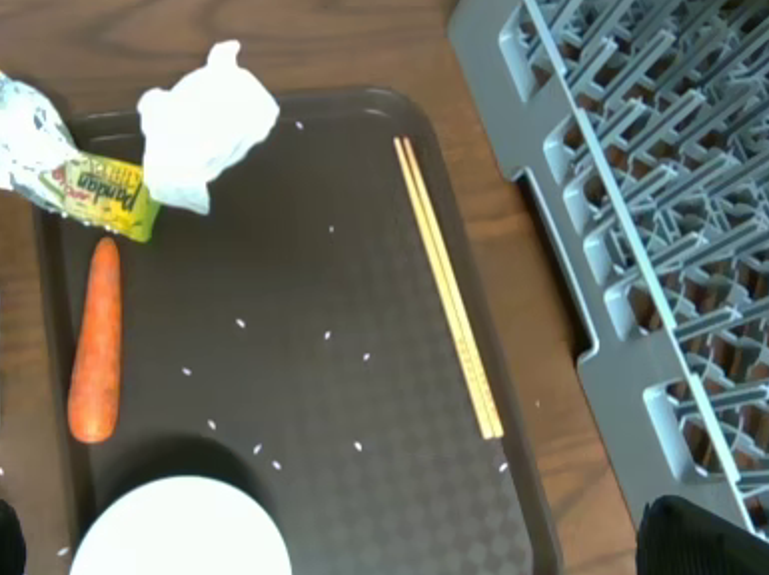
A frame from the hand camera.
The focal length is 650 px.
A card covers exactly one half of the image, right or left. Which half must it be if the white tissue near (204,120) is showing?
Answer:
right
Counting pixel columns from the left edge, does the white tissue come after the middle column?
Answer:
no
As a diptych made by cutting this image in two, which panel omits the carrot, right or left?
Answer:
right
